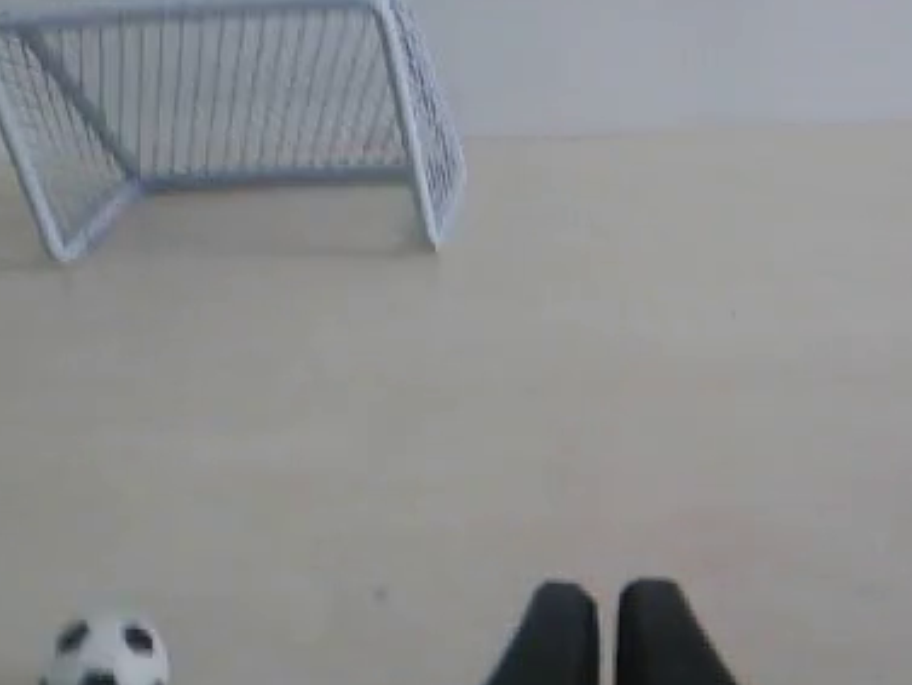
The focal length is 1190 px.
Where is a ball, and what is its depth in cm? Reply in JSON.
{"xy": [105, 681], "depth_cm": 34.1}
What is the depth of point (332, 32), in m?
0.650
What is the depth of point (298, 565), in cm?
41.5
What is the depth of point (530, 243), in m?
0.597
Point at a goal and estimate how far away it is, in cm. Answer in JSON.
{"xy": [127, 100], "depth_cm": 67.8}
